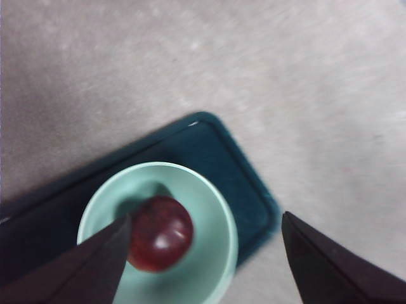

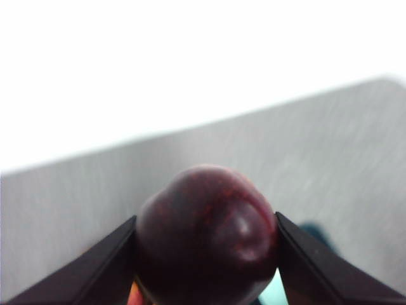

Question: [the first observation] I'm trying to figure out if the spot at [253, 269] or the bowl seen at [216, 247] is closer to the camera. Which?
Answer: The bowl seen at [216, 247]

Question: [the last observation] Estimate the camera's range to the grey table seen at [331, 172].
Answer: Approx. 714mm

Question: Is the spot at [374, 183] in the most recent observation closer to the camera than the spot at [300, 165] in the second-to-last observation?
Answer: No

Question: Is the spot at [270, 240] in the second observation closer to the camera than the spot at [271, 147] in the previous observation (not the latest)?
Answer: Yes

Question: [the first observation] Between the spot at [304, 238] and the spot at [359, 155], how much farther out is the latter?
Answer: Approx. 318mm

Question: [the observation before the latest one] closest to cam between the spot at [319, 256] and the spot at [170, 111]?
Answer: The spot at [319, 256]

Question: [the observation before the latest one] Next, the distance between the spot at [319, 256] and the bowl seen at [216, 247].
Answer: Approx. 176mm

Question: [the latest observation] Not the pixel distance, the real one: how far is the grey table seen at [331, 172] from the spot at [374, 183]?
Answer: Approx. 104mm

